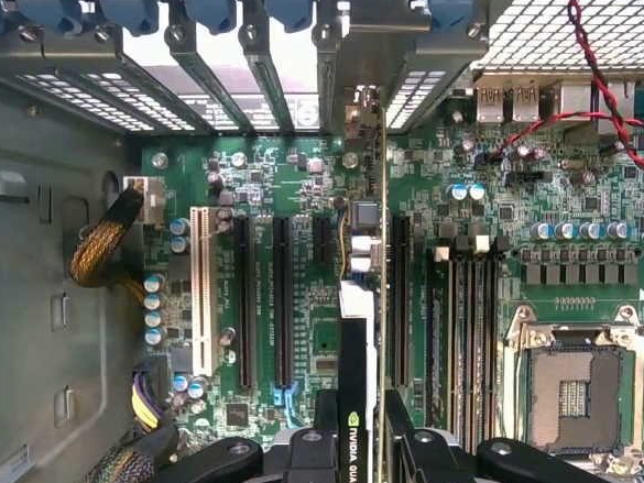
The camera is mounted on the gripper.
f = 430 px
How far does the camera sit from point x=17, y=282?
14.8 centimeters from the camera.
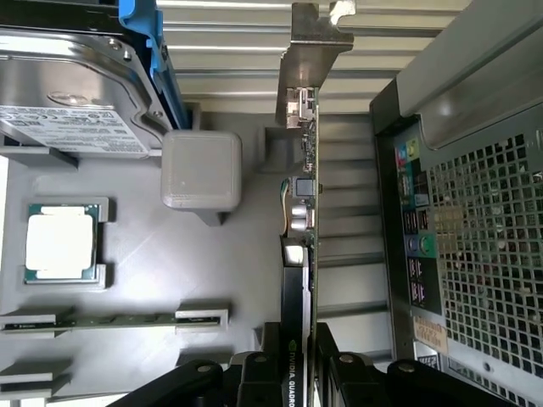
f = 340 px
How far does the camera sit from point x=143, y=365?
23.7 centimeters from the camera.
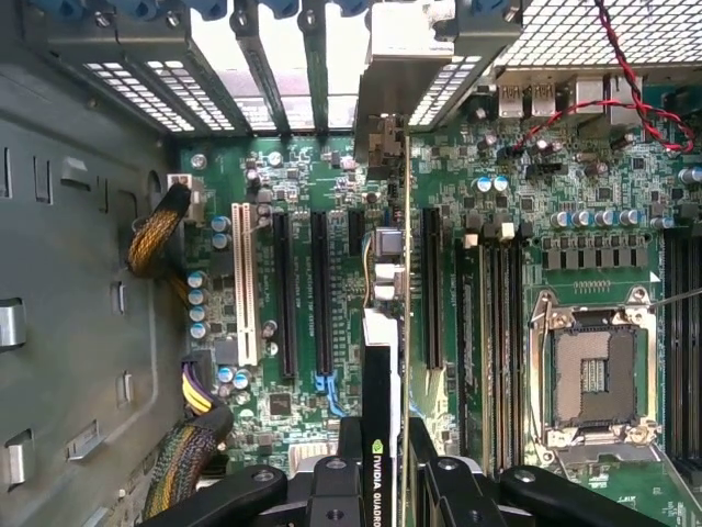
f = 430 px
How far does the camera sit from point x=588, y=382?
25.0 centimeters from the camera.
